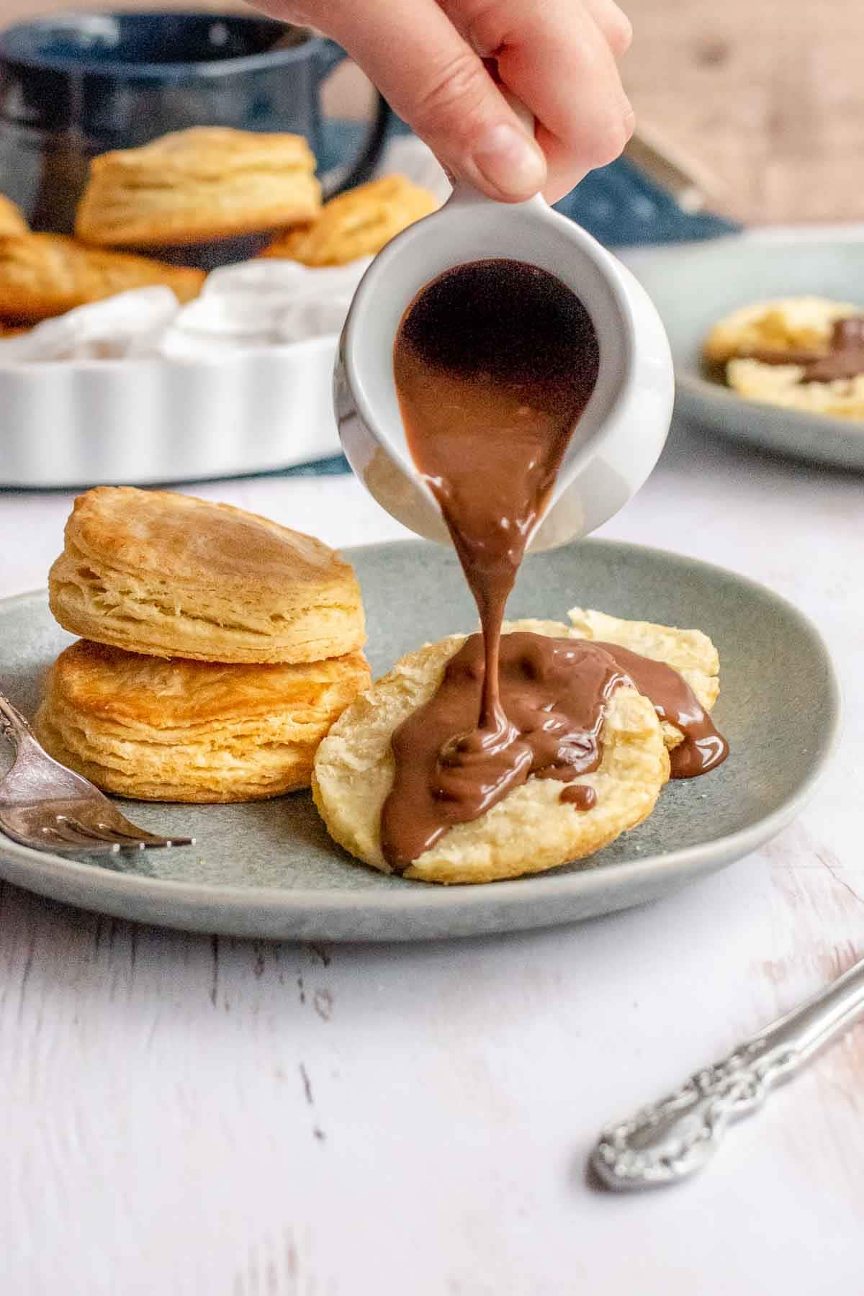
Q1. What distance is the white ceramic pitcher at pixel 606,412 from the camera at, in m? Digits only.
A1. 0.45

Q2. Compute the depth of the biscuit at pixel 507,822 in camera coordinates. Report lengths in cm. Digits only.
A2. 43

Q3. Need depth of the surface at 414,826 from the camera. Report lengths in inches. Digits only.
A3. 17

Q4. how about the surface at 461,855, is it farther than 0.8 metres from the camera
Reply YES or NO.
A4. NO

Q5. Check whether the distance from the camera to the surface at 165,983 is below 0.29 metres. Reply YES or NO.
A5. NO

